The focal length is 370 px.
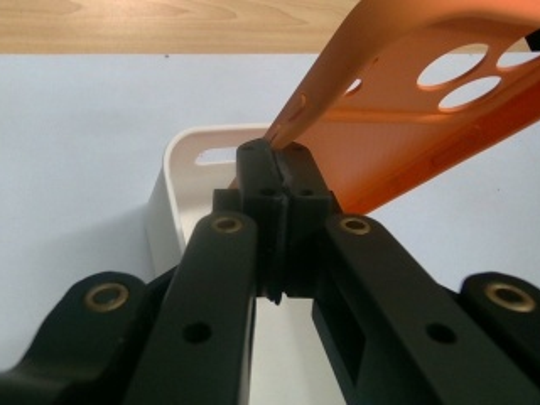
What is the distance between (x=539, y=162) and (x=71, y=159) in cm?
52.7

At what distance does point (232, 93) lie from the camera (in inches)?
11.85

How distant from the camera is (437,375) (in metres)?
0.048

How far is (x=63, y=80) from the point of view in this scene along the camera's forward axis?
24.2 centimetres

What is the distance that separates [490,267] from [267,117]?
27.2 centimetres

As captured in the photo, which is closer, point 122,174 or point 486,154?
point 122,174

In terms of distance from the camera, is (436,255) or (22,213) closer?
(22,213)

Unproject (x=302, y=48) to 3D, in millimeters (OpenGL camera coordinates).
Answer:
(33, 160, -382)

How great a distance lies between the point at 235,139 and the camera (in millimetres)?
194

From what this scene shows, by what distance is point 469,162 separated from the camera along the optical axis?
1.365 ft

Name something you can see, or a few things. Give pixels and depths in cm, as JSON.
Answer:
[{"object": "orange case", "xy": [427, 118], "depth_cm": 14.2}]

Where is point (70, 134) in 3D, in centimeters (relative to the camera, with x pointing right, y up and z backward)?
(-13.4, 4.6, -23.5)

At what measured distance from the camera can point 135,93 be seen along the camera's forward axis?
264 mm

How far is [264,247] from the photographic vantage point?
9.2cm

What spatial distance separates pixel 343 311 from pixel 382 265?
0.052 feet

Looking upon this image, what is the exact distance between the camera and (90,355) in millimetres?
50

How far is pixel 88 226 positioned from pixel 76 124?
0.236ft

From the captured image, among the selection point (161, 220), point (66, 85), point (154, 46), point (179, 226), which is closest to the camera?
point (179, 226)
